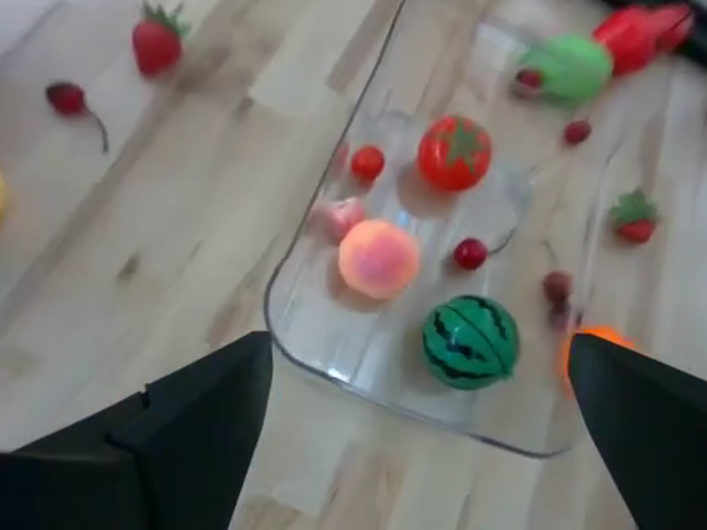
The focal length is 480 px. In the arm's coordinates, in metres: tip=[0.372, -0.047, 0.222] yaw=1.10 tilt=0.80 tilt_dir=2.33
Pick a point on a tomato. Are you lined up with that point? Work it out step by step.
Tomato: pixel (455, 149)
Where the gripper would land if lowered vertically: (286, 425)
Error right in the image: about 0.097 m
Error up in the image: about 0.184 m
Image right, in the arm's axes = (cos(yaw), sin(yaw)) = (cos(1.10), sin(1.10)) = (0.454, 0.891)
Image up, in the arm's axes = (-sin(yaw), cos(yaw)) = (-0.891, 0.454)
Move = error right * image right + error up * image up = 0.097 * (0.454, 0.891) + 0.184 * (-0.891, 0.454) = (-0.120, 0.170) m
New position = tip + move = (0.372, -0.047) + (-0.120, 0.170) = (0.252, 0.123) m
Distance to move = sqrt((-0.120)^2 + 0.170^2) = 0.208 m
Lined up (within 0.02 m)? 0.208 >= 0.02, so no
